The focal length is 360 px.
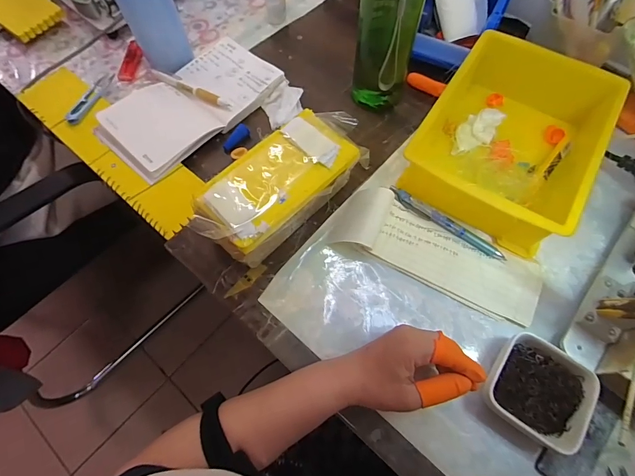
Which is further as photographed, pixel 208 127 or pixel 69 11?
pixel 69 11

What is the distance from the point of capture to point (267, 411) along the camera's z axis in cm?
29.8

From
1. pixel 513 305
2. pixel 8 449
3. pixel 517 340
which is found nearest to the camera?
pixel 517 340

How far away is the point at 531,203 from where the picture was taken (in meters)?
0.41

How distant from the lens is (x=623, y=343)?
0.33 meters

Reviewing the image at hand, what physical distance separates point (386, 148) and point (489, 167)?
12.7cm

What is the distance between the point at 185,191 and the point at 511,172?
1.277ft

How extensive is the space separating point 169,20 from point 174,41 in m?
0.03

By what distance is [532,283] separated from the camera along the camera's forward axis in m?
0.38

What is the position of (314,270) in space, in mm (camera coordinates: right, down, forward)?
(-3, 35, 400)

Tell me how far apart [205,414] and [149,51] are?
473mm

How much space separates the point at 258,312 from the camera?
380 millimetres

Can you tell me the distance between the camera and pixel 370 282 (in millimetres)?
395

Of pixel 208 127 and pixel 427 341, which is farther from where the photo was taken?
pixel 208 127

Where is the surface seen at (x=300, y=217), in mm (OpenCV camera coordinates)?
(-20, -24, 419)

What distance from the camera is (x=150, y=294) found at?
3.819 feet

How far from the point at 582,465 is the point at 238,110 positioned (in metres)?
0.53

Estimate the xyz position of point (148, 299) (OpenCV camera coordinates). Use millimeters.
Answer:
(-541, 196, 1159)

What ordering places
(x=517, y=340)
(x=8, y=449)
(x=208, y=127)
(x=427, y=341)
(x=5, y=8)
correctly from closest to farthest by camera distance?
(x=427, y=341)
(x=517, y=340)
(x=208, y=127)
(x=5, y=8)
(x=8, y=449)

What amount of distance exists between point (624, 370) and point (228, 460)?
33.7cm

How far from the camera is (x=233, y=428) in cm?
29.3

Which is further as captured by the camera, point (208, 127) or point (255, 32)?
point (255, 32)

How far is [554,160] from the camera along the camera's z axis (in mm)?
442
